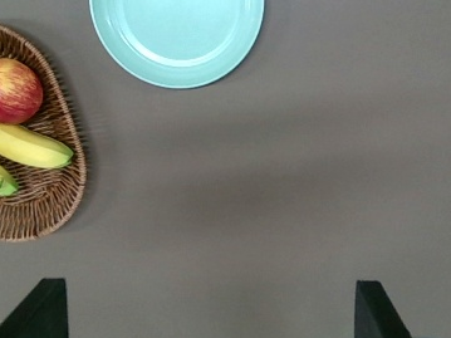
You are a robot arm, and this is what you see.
> alignment move for the red-yellow apple, in centimeters? Return JSON. Use signs: + is right and up.
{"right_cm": -24.8, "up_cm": 4.3}
> Tell me the along-axis distance from the gripper's tips to the red-yellow apple. (in centimeters) Return JSON.
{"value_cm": 36.2}
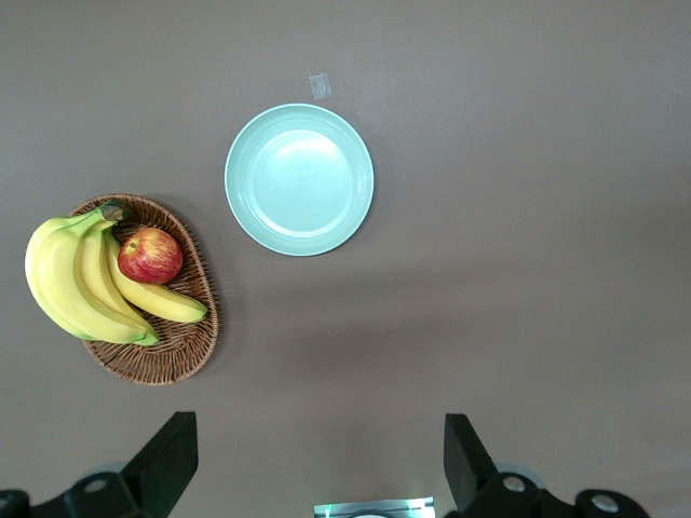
> alignment move for the red-yellow apple, in centimeters? Return JSON. Use signs: + is right and up.
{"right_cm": -24.1, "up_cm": 3.7}
> Tell me the along-axis distance from the gripper's tips to the red-yellow apple. (in centimeters) Return JSON.
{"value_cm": 36.3}
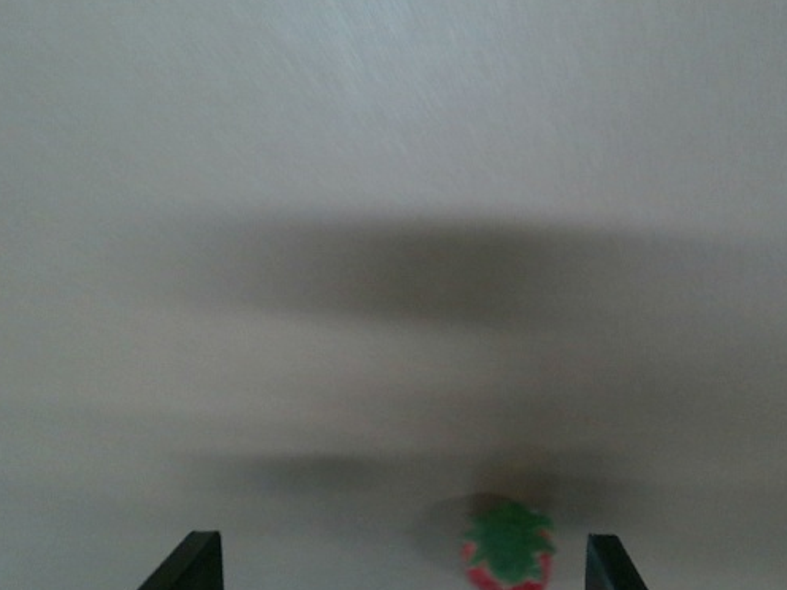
> alignment move for the strawberry, in centimeters? Return JSON. Positive means right and up.
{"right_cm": 3.2, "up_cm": -2.1}
> Tell me the along-axis distance from the gripper's tips to the strawberry. (in centimeters) Return JSON.
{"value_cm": 4.2}
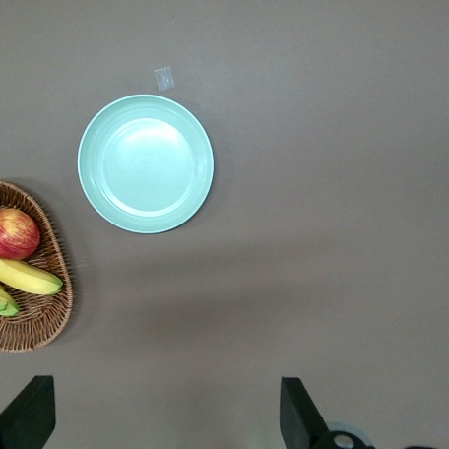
> alignment move for the red-yellow apple, in centimeters? Return JSON. Positive means right and up.
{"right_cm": -24.1, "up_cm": 3.7}
> Tell me the along-axis distance from the gripper's tips to the red-yellow apple. (in centimeters) Return JSON.
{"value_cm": 36.4}
